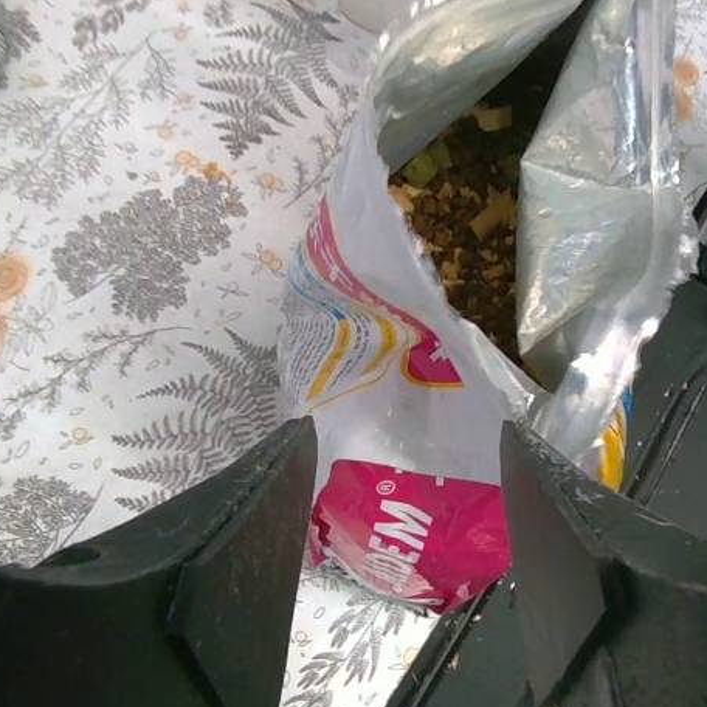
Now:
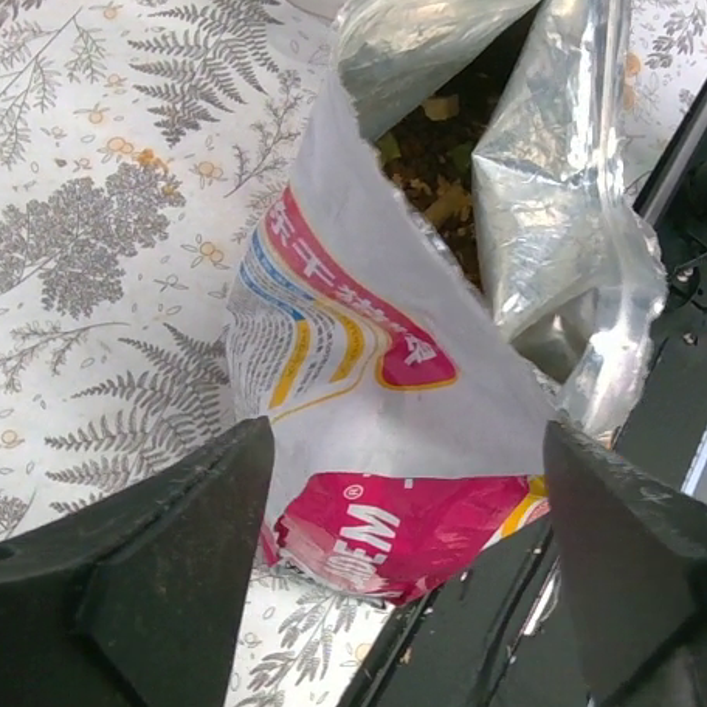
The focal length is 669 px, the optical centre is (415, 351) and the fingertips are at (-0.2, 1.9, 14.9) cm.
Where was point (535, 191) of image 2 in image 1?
[580, 197]
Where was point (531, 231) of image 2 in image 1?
[571, 237]
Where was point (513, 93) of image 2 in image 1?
[558, 101]
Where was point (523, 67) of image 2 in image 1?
[567, 73]
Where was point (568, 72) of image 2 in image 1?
[612, 77]
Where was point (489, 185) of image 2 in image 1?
[533, 192]
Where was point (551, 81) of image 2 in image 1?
[595, 87]
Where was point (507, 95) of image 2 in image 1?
[552, 103]
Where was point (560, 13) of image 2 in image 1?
[605, 15]
